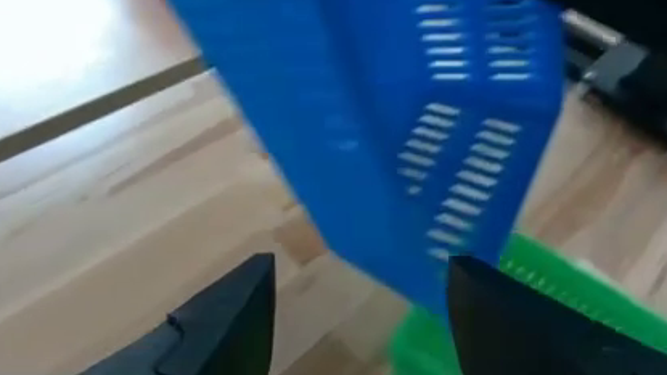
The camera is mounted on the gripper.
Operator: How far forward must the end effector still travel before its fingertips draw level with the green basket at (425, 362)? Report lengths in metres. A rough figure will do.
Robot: ~0.12 m
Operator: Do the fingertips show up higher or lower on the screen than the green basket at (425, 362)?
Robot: higher
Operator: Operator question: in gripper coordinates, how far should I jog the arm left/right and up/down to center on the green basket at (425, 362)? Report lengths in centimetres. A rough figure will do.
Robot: right 4 cm, then down 11 cm
